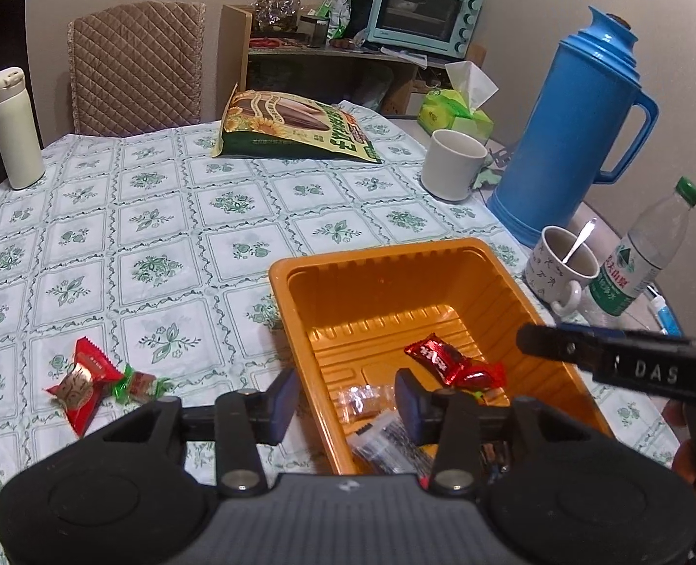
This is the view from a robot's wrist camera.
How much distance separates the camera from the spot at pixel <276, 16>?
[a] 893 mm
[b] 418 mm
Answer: a
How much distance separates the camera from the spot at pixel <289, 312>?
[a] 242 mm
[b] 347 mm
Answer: a
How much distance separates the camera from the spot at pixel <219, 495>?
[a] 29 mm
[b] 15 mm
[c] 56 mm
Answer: c
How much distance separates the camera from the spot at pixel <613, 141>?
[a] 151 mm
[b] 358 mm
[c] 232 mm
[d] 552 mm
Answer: b
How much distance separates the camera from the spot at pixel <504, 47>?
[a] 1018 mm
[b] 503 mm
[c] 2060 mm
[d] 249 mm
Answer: a
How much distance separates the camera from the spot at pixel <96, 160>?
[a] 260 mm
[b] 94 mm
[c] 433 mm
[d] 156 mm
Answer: c
